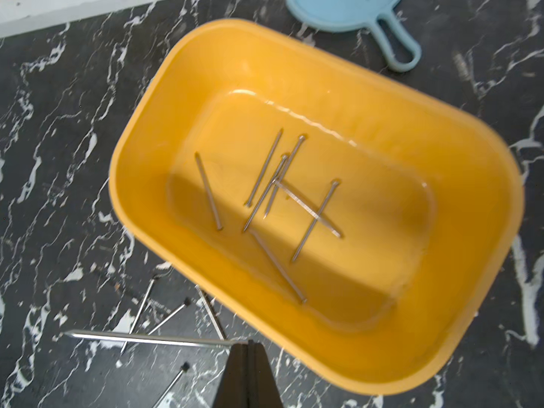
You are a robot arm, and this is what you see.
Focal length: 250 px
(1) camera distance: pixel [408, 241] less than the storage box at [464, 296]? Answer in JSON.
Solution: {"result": false}
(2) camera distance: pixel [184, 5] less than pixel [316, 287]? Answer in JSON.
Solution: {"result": false}
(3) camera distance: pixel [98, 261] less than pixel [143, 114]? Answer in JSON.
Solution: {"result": false}
